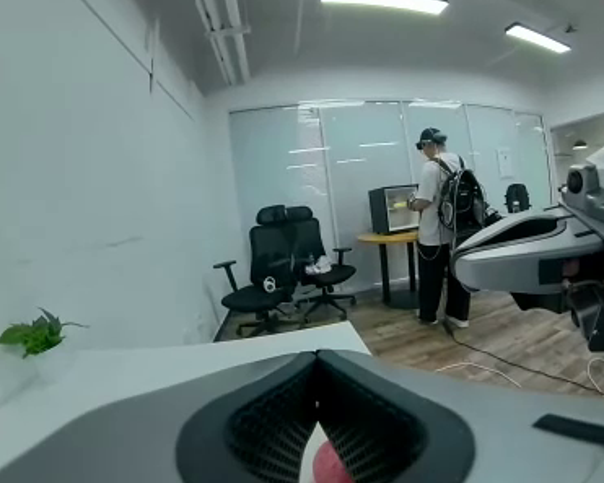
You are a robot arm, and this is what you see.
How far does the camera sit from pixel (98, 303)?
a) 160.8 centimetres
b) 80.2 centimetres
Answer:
b
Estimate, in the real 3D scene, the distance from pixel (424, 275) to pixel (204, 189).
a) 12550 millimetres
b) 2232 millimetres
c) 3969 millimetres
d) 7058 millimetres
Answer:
b
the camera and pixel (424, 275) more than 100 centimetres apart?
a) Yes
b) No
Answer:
a
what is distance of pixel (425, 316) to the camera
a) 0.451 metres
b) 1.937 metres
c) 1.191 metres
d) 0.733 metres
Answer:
b
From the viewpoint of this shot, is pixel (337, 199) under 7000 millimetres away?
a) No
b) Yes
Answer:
b
